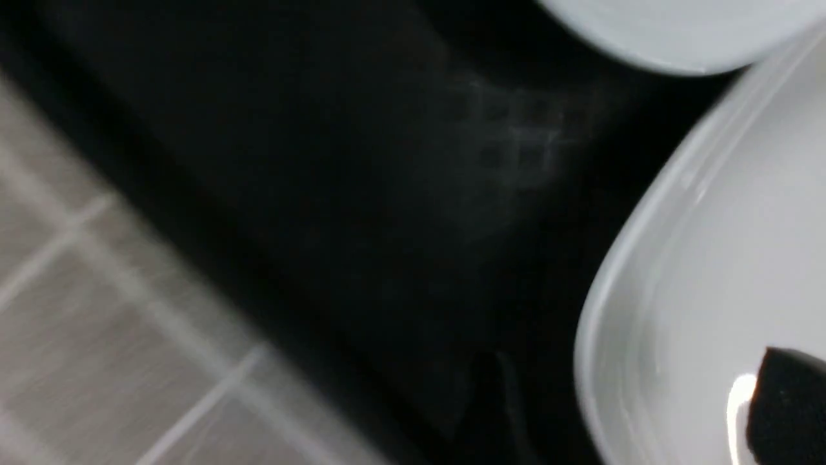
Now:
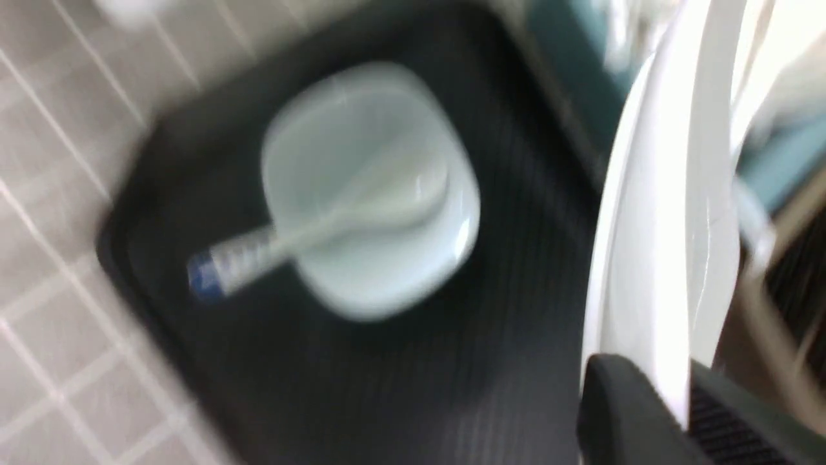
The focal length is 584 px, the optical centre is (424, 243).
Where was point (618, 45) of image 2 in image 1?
out of view
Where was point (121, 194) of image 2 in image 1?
out of view
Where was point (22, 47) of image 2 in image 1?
out of view
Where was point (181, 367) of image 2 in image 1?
[233, 259]
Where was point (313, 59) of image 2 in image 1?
out of view
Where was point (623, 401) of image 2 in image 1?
on the gripper
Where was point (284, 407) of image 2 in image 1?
[475, 324]
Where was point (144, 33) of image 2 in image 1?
out of view
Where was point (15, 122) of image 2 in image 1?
out of view
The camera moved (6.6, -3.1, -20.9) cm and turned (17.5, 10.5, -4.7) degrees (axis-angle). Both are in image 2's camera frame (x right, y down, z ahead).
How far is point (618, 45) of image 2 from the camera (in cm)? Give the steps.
In image 1: out of view, so can't triangulate
Estimated depth ~ 35.7 cm
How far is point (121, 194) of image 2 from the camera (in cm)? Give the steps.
In image 1: out of view, so can't triangulate
Estimated depth ~ 32.4 cm
